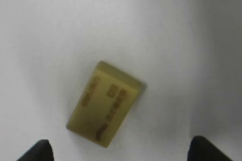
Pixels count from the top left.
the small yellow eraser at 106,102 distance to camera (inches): 5
